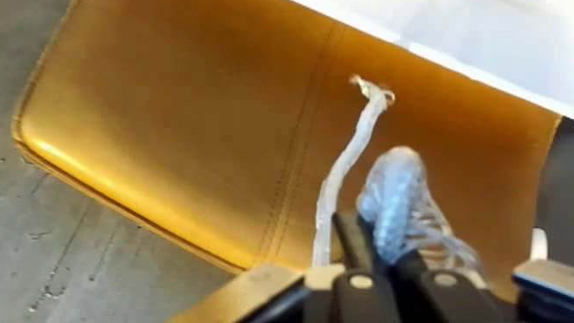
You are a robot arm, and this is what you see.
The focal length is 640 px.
**How far back from the lens is the surface at [262, 319]?**
0.111 m

**Camera-to-surface at [553, 178] range?**
0.985 m

**What's the z-distance of the surface at [220, 37] from the camera?**
0.469 m

**Along the viewing direction, how far away is the surface at [418, 267]?**
0.139 m

**Depth to the surface at [176, 23], please.**
0.456 m

**Distance of the surface at [176, 23] relative to the surface at [329, 20]?**
0.133 m

